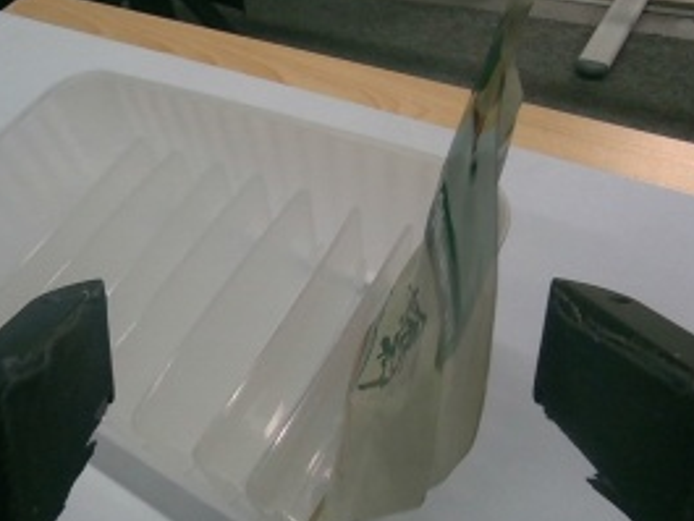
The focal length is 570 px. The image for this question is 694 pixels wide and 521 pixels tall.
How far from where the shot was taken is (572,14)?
1.522m

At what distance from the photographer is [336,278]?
0.977ft

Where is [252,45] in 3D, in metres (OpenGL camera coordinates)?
(-0.080, 0.179, -0.475)

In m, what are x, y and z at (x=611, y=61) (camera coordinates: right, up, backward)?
(0.580, 0.441, -1.355)

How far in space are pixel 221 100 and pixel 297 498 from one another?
18.0 cm

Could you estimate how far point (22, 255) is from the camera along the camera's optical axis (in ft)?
0.920

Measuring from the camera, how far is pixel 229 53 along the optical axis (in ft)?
1.540

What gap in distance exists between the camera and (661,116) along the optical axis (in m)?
1.287

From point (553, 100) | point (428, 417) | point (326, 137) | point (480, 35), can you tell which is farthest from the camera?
point (480, 35)

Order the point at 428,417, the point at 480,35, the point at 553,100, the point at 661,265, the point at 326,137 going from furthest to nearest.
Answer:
the point at 480,35 → the point at 553,100 → the point at 661,265 → the point at 326,137 → the point at 428,417

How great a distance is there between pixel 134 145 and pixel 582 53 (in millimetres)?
1310

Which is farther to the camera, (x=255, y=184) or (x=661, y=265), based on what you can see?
(x=661, y=265)

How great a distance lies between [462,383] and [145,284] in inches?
7.66

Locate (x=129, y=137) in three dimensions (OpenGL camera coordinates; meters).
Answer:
(-0.119, 0.068, -0.302)

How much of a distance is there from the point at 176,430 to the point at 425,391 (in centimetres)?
13.3

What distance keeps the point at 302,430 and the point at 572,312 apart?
0.148 m

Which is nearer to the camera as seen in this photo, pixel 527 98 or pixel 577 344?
pixel 577 344

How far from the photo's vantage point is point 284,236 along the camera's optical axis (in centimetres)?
27.0

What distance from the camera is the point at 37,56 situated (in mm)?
466

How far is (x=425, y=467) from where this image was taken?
118mm

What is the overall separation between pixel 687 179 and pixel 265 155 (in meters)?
0.248

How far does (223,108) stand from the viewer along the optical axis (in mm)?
262

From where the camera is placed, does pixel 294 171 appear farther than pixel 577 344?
Yes
